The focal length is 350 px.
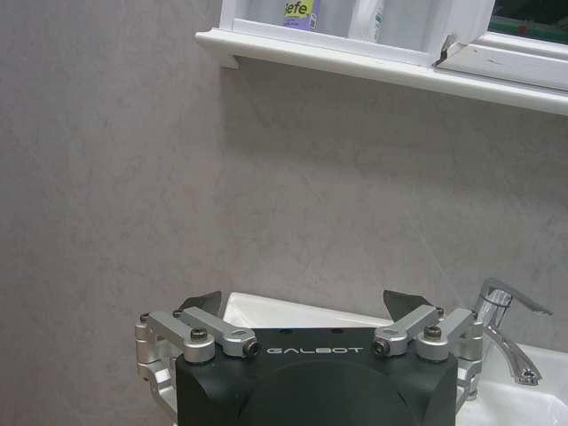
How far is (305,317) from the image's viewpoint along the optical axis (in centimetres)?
58.7

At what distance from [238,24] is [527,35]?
14.91 inches

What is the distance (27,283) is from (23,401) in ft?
0.837

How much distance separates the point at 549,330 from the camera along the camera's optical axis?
59.9 centimetres

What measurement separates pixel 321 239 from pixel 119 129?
38.2cm

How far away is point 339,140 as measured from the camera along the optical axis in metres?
0.555

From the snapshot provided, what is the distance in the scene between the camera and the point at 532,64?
16.41 inches

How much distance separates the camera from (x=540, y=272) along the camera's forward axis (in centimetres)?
58.0

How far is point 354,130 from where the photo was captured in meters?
0.550

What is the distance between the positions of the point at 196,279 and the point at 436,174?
0.440 meters

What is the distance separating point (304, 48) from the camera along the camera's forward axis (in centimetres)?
42.6

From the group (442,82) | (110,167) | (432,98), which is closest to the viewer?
(442,82)

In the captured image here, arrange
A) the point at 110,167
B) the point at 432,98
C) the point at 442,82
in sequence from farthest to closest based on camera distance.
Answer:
the point at 110,167 → the point at 432,98 → the point at 442,82

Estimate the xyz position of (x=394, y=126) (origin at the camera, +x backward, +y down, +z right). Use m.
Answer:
(-0.546, -0.143, 0.171)

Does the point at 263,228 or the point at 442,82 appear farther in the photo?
the point at 263,228

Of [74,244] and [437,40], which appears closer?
[437,40]

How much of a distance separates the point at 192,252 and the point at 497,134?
0.533 metres

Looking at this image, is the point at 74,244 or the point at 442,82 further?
the point at 74,244

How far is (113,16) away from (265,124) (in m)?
0.291

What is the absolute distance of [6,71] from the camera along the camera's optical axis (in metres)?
0.563

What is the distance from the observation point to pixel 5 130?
0.581m

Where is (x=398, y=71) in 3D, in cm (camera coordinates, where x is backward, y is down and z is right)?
(-42.1, -17.7, 13.7)

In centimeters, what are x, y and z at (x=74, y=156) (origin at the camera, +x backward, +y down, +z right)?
(-58.4, -10.2, -35.6)
